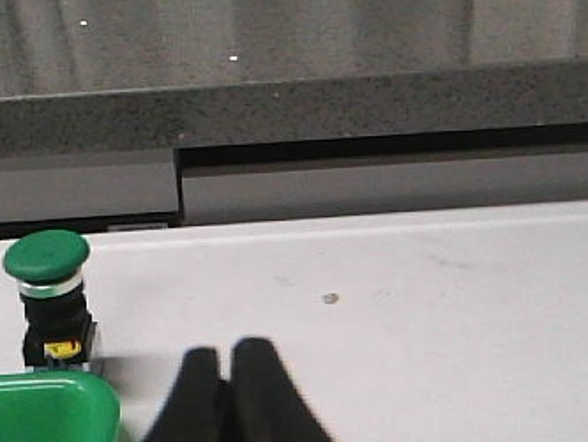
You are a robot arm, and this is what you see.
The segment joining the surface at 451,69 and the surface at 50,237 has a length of 0.257 m.
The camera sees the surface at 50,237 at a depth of 0.400 m.
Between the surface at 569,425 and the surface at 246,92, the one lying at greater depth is the surface at 246,92.
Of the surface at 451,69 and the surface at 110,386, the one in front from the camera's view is the surface at 110,386.
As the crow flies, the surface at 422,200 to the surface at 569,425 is 0.208 m.
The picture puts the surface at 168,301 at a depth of 0.490 m.
